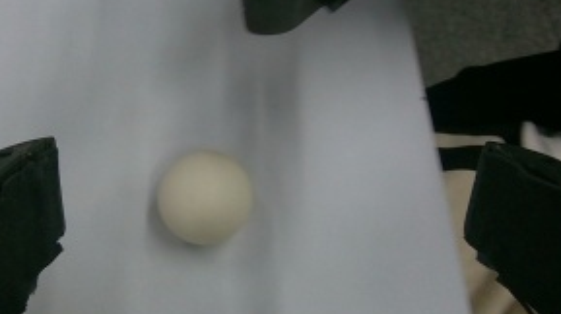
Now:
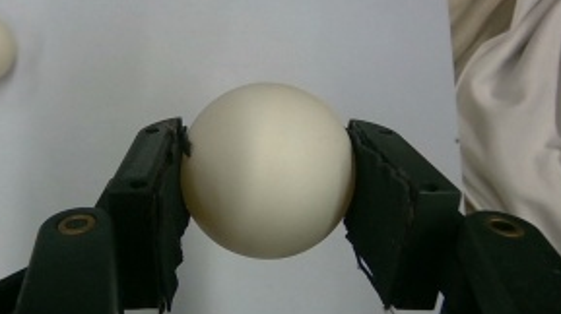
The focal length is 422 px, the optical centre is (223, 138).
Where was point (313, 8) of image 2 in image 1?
out of view
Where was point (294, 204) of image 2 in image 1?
moved
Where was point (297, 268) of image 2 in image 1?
out of view
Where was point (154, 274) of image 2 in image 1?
on the gripper
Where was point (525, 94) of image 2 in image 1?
out of view
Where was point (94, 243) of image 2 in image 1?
on the gripper
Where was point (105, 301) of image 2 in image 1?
on the gripper
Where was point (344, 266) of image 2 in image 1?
out of view
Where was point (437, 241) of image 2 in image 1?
on the gripper
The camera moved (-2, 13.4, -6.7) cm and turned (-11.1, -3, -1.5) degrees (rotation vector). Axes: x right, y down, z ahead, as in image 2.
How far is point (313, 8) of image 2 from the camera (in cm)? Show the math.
Match in image 1: out of view, so can't triangulate
Depth ~ 25.9 cm
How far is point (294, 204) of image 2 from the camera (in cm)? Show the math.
Match in image 1: it moved, so can't triangulate
Depth ~ 7.2 cm
